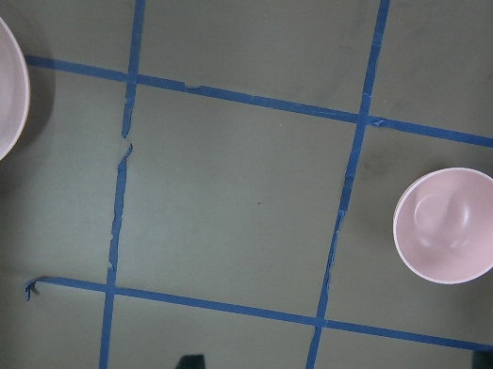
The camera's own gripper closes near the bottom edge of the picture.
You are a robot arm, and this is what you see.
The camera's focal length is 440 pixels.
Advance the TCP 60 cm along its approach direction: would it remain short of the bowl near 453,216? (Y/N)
N.
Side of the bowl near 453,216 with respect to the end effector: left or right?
right
